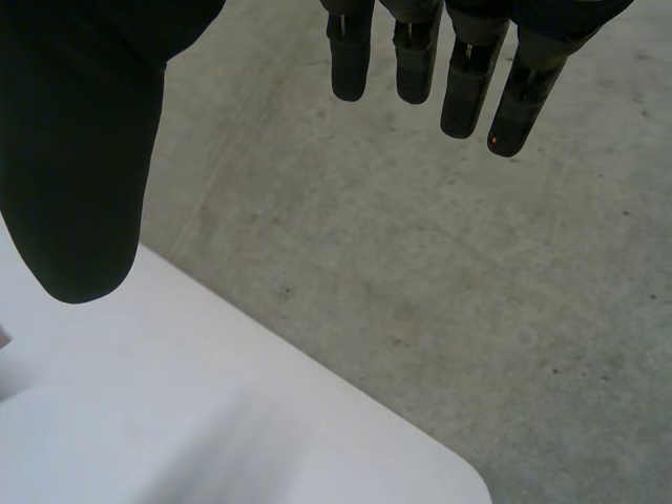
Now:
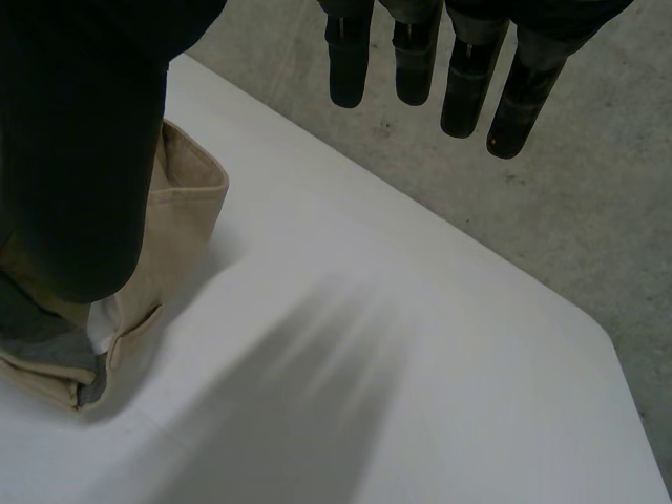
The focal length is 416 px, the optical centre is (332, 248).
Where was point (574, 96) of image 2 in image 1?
[443, 278]
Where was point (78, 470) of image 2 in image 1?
out of view
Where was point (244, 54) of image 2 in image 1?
[147, 211]
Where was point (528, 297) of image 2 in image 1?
[417, 459]
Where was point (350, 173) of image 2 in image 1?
[252, 338]
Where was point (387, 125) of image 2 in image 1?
[288, 290]
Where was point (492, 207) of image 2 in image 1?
[383, 366]
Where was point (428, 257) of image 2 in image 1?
[328, 437]
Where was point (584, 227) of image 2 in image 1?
[458, 385]
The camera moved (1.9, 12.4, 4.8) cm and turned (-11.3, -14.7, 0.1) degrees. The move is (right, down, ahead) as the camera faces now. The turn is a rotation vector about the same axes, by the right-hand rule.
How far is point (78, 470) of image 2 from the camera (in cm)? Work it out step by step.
Match in image 1: out of view, so can't triangulate
Depth ≈ 16.8 cm
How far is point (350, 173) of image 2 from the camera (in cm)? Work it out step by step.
Match in image 1: (252, 338)
Lens distortion: small
Without the rotation = (252, 338) rotated by (11.3, 14.7, -0.1) degrees = (361, 253)
Shift in y = 253 - 173 = 80 px
Pixels from centre = 253 - 248 = 5 px
Depth = (focal length * move down - pixels from centre * move ahead) / shift = (416 * 12.4 - 5 * 4.8) / 80 = (5158.4 - 24) / 80 = 5134.4 / 80 = 64.2 cm
